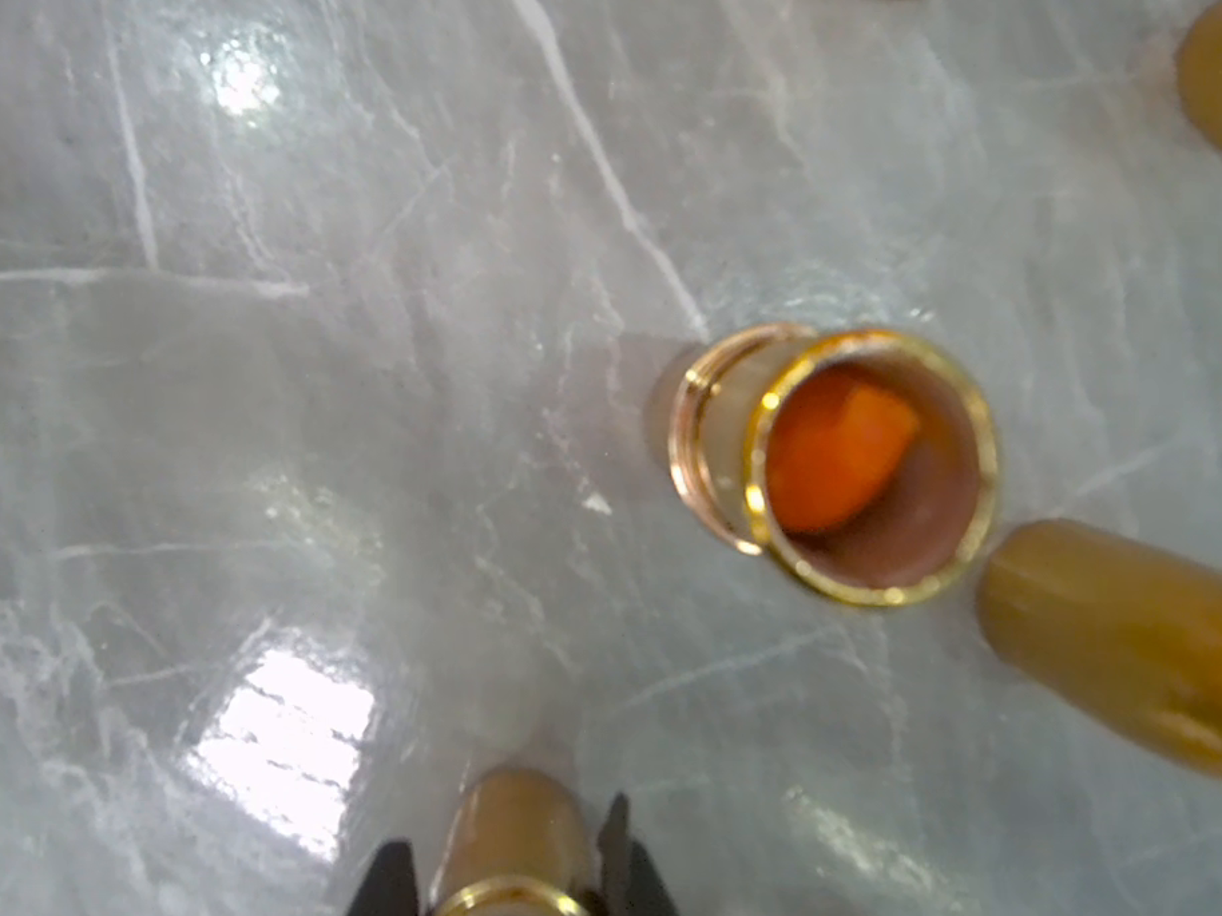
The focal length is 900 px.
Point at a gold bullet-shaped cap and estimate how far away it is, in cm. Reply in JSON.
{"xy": [1159, 643], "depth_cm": 8.4}
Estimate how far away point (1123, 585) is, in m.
0.092
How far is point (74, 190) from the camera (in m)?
0.120
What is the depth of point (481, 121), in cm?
11.6
